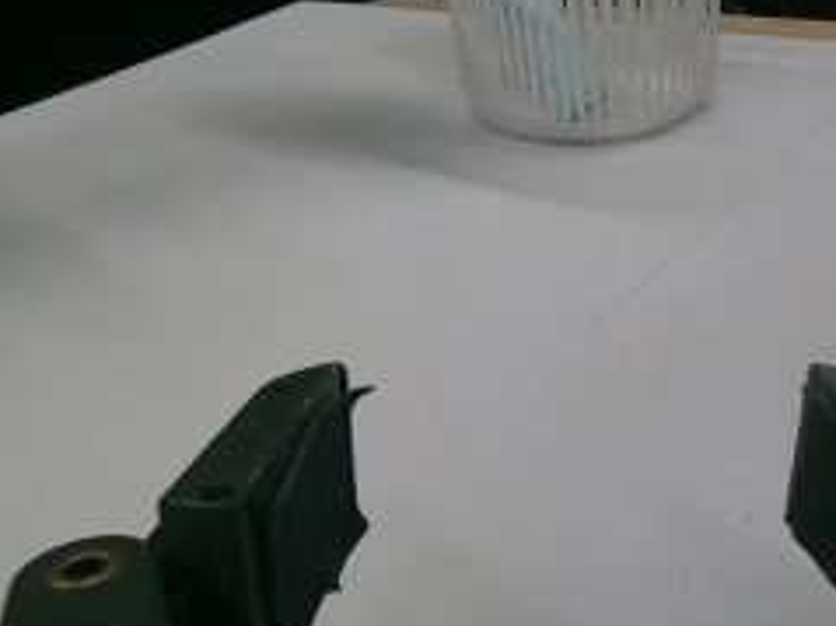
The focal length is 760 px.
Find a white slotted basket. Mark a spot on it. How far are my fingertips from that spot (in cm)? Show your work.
Where the fingertips would meet: pixel (573, 443), depth ≈ 11.2 cm
White slotted basket: pixel (582, 50), depth ≈ 31.8 cm
Ahead = object depth − fingertip depth = 31.8 − 11.2 = 20.6 cm
Right of the fingertips ≈ 2.0 cm
Down from the fingertips ≈ -15.2 cm
Straight-line distance = √(ahead² + right² + down²) = √(20.6² + 2.0² + (-15.2)²) = 25.7 cm
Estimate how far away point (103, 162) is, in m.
0.419
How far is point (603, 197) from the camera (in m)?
0.306
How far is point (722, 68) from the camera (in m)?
0.397
